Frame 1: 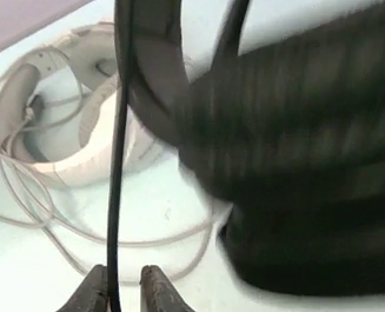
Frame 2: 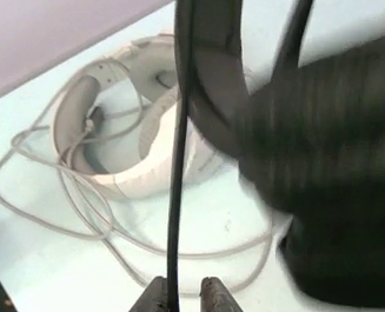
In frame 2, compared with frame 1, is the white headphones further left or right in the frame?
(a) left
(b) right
b

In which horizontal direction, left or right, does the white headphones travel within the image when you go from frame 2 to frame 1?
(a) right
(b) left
b

